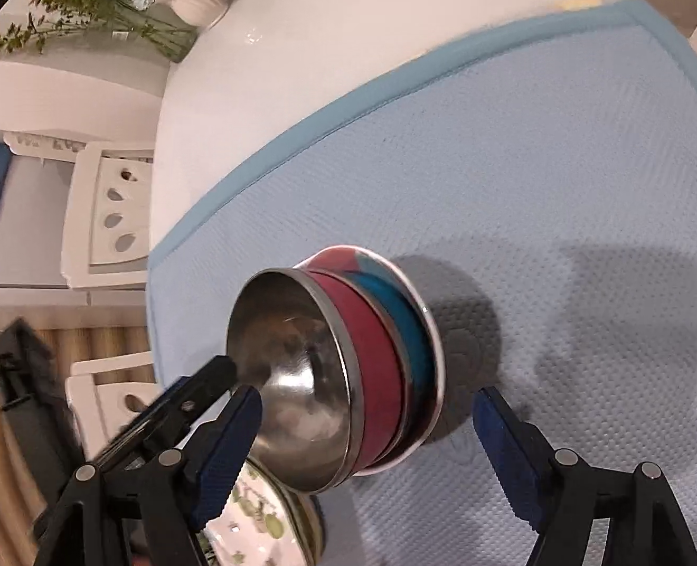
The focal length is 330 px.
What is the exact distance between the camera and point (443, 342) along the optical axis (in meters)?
0.180

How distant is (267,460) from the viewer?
15.8cm

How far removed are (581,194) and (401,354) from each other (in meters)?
0.133

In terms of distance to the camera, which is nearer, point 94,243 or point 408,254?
point 408,254

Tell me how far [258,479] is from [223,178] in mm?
306

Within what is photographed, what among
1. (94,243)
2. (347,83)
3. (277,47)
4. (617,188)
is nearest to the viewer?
(617,188)

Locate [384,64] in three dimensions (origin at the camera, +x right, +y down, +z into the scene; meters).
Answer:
(0.028, -0.184, 0.225)

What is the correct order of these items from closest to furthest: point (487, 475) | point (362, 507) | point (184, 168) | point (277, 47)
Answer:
point (487, 475)
point (362, 507)
point (277, 47)
point (184, 168)

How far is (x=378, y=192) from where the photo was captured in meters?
0.215

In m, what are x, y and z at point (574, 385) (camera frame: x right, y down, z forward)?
(0.119, 0.053, 0.134)

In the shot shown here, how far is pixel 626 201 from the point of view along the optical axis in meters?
0.124

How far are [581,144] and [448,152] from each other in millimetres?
86

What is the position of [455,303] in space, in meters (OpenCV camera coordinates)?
(0.061, 0.012, 0.177)

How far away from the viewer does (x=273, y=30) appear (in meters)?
0.343

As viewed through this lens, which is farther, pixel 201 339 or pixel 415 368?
pixel 201 339

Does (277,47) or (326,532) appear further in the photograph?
(277,47)

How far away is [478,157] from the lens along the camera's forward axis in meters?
0.176

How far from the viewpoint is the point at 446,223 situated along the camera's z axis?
0.184 m

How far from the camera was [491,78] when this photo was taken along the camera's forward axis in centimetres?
17.2

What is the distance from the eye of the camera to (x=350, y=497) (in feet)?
0.667

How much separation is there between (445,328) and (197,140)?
430mm

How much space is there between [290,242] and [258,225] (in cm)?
4.6

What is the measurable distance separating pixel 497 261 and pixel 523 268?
0.050ft
